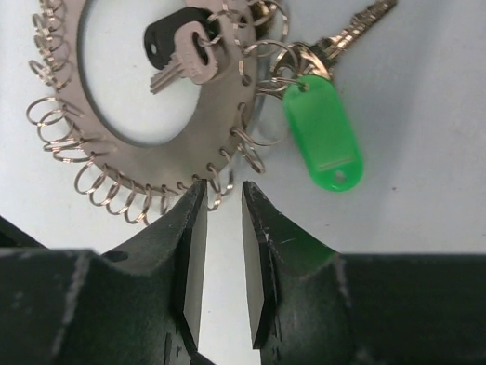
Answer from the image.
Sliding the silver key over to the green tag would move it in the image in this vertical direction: down.
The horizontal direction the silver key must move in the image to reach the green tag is right.
